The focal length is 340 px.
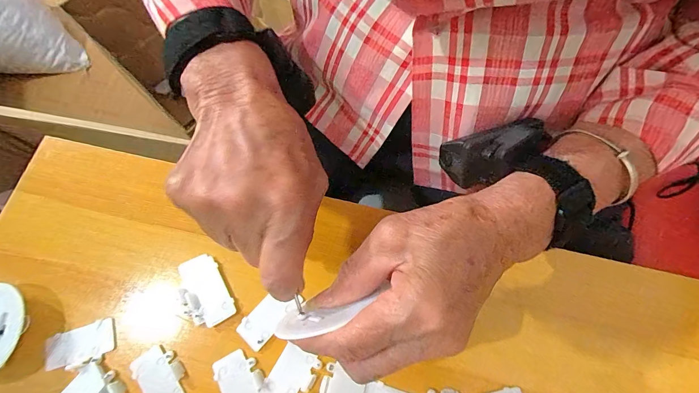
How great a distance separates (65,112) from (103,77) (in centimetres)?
14.5

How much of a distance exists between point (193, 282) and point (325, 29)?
210mm

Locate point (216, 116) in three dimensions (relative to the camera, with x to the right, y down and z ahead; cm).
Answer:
(-7.4, -4.4, 18.7)

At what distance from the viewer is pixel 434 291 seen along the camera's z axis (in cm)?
14.8

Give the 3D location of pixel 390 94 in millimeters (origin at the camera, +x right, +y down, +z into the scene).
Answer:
(30, -74, 247)

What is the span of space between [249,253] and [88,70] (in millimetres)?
1075

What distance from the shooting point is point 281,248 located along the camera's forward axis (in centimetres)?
16.5

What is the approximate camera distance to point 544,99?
0.226m

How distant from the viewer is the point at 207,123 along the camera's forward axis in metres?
0.188

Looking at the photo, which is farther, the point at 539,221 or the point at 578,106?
the point at 578,106

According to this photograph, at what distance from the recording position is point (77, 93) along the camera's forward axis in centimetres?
91.2

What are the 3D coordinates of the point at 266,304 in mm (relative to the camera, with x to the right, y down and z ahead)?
(-61, 79, 248)

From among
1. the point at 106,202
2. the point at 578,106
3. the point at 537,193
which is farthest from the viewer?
the point at 106,202

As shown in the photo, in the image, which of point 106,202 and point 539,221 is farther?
point 106,202

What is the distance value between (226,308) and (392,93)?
19.7cm

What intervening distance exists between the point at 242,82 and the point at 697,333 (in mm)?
341

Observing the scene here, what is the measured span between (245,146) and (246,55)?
0.207ft

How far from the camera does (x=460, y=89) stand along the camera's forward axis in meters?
0.224

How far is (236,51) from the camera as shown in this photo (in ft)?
0.644

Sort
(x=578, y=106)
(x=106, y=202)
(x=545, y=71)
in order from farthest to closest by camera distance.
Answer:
1. (x=106, y=202)
2. (x=578, y=106)
3. (x=545, y=71)

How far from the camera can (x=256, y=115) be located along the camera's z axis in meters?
0.183

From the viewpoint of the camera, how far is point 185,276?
0.826 feet

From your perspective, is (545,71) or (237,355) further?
(237,355)
